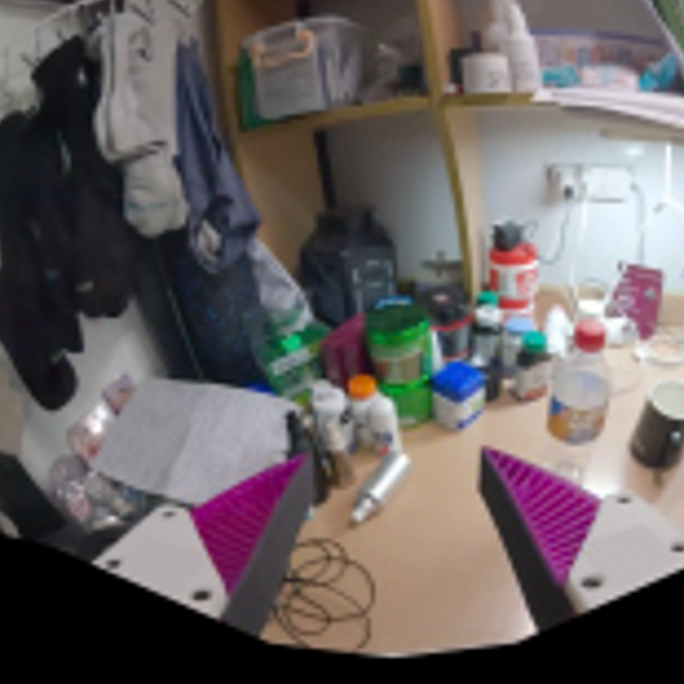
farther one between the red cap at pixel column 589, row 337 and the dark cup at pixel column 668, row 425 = The dark cup
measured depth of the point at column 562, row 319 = 68.8 cm
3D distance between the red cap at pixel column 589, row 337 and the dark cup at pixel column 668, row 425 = 23.2 cm
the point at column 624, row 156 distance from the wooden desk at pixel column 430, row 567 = 88.9 cm
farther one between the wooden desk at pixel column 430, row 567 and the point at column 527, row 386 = The point at column 527, row 386
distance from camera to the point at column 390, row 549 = 42.5 cm
